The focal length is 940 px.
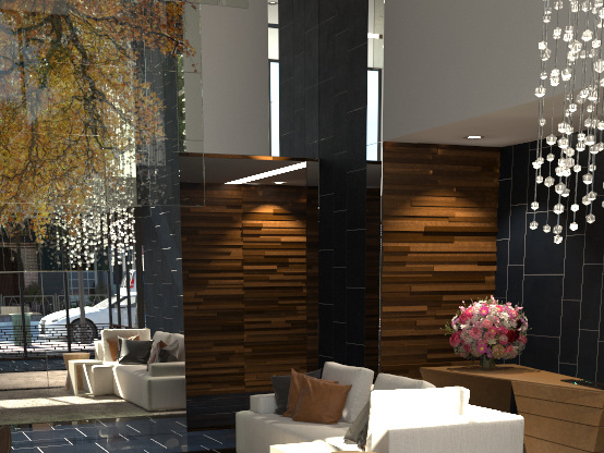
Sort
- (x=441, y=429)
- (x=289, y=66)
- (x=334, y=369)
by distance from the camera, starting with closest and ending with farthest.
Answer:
(x=441, y=429)
(x=334, y=369)
(x=289, y=66)

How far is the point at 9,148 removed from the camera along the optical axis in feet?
27.0

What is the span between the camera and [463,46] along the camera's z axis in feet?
26.4

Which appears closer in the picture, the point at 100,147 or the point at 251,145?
the point at 100,147

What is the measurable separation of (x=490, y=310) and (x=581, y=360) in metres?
0.93

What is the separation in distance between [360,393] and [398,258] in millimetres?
1966

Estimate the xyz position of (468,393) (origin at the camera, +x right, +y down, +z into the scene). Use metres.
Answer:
(1.12, 1.09, 6.26)

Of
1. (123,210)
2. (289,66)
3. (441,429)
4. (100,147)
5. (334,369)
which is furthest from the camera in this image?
(289,66)

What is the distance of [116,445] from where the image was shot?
29.1 feet

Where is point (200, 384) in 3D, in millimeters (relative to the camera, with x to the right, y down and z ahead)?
(-1393, 2112, 12775)

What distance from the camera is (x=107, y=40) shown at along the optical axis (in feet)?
28.3

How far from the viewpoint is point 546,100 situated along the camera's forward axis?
23.5 feet

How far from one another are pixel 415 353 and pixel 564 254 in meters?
1.64

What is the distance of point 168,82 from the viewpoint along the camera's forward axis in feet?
29.0

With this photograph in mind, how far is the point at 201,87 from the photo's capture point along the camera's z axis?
895 cm

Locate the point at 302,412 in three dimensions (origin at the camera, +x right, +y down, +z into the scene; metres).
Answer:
(0.01, 1.48, 7.60)

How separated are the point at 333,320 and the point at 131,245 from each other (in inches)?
87.1

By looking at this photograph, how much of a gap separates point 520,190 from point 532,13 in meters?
2.41

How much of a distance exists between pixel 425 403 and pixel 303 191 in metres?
7.65

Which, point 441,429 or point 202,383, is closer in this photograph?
point 441,429

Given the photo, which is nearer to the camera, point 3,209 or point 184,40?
point 3,209

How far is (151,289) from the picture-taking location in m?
9.59

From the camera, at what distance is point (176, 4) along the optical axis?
8.89m
